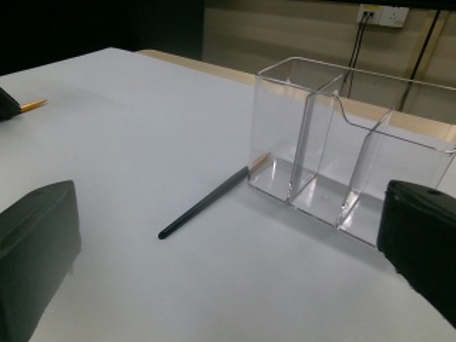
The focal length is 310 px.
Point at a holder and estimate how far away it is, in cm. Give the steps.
Position in the image: (358, 128)
Opposite edges: (251, 134), (444, 172)
Size in the image = sqrt((444 - 251)**2 + (172 - 134)**2) = 197 px
Actual size ~ 12.7 cm
Depth = focal length * actual size / size in the image = 310 * 12.7 / 197 = 20.0 cm
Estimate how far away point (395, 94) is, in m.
0.216
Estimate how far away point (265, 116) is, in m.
0.232
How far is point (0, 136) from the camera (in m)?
0.358
